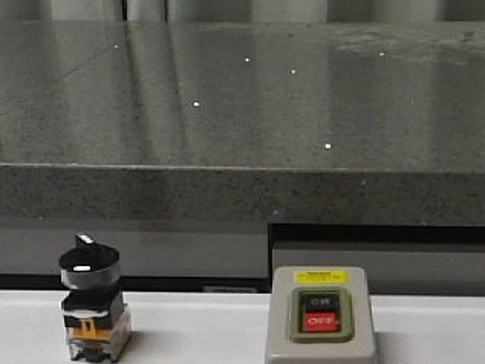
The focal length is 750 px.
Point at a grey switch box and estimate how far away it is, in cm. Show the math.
Position in the image: (322, 352)
Opposite edges: (266, 348), (377, 348)
Span in pixels = 377 - 266 = 111 px
Physical span ≈ 5.6 cm
Distance = focal length * physical span / span in pixels = 750 * 5.6 / 111 = 37.8 cm
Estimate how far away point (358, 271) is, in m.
0.455
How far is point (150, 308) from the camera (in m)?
0.521
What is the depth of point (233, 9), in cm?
111.9
